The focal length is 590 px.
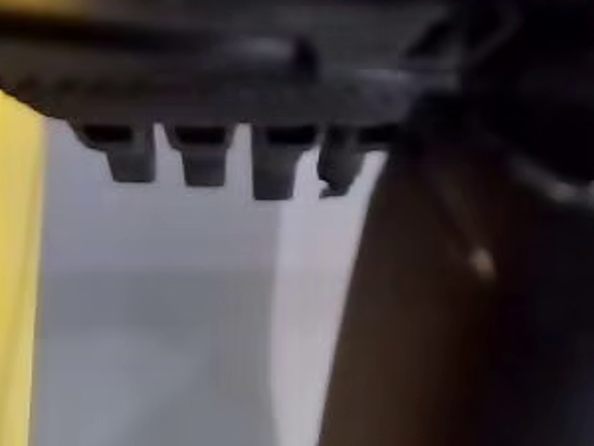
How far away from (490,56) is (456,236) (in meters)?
0.02

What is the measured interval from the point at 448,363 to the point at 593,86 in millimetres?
28

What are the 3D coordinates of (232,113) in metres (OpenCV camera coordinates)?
(-0.008, -0.014, 0.077)

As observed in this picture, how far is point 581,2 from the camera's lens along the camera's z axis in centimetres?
5.4

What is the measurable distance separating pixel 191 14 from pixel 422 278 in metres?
0.03

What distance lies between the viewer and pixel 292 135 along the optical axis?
4.19 inches

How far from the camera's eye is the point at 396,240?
63 mm

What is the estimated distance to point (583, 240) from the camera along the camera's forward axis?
0.05 metres

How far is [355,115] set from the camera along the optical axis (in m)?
0.07

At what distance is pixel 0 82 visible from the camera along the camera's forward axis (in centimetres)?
6.2

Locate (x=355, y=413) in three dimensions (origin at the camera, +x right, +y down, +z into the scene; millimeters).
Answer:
(6, 21, 66)

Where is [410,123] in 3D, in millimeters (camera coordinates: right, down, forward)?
(12, -11, 67)

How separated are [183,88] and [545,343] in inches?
1.72

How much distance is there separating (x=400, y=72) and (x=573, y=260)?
0.03 meters

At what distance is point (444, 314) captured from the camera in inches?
2.09

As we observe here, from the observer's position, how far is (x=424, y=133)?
0.06 metres

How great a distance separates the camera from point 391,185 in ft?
0.22
